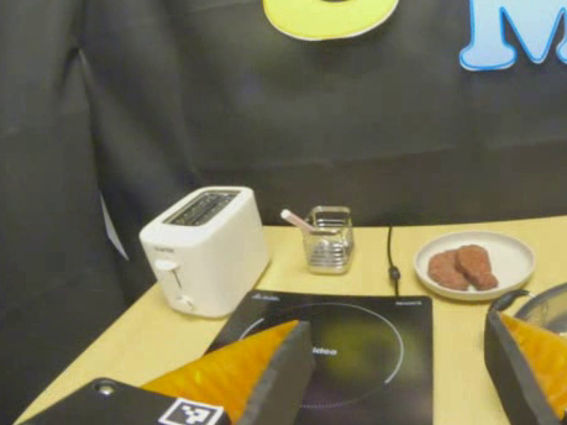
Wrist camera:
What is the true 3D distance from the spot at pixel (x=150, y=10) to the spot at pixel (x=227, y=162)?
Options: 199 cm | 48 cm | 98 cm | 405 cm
48 cm
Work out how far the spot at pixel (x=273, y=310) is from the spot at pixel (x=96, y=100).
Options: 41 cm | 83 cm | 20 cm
83 cm
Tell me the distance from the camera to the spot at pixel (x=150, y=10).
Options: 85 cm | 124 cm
85 cm
